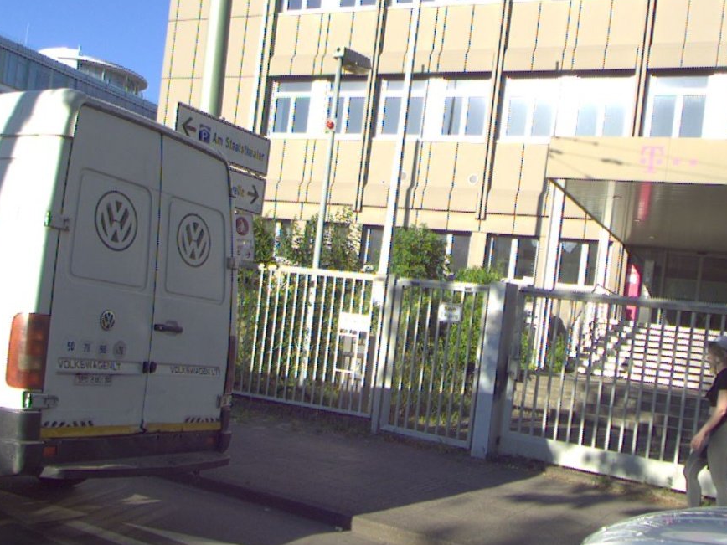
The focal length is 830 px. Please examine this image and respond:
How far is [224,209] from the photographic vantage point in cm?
586

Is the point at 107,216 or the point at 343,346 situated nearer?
the point at 107,216

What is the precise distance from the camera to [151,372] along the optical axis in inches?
202

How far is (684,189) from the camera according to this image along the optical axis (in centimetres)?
1651

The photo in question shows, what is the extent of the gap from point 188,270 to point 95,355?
96 cm

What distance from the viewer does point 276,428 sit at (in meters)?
10.3

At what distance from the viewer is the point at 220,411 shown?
19.0ft

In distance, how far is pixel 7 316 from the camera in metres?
4.48

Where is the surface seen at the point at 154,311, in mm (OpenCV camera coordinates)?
(-1323, 245, 5220)

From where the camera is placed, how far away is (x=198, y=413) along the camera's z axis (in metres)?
5.59

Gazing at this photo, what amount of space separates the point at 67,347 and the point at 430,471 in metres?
4.92

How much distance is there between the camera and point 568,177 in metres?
16.9

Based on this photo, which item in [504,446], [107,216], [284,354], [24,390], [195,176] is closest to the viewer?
[24,390]

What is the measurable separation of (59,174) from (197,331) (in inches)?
55.8

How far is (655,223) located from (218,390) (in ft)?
57.7

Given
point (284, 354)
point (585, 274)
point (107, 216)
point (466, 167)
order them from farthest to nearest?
1. point (466, 167)
2. point (585, 274)
3. point (284, 354)
4. point (107, 216)

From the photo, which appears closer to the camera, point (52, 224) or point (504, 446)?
point (52, 224)

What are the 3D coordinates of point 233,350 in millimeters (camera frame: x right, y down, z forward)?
(-926, 536, 5837)

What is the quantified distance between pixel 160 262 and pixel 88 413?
1042 millimetres

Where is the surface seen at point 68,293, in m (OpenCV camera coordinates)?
(-1.65, 0.12, 4.62)

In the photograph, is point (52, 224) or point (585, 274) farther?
point (585, 274)

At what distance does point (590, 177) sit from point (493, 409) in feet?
27.9

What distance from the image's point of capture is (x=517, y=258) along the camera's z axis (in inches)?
1093
